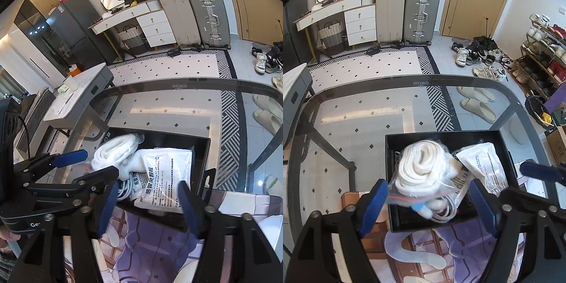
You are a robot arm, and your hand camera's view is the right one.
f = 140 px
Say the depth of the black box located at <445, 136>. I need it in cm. 18.4 cm
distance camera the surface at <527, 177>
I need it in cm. 23.8 cm
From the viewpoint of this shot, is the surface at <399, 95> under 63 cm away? no
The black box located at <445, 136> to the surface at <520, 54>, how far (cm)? 199.0 cm
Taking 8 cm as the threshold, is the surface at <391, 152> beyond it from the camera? yes
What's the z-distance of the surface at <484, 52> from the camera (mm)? 1363 mm
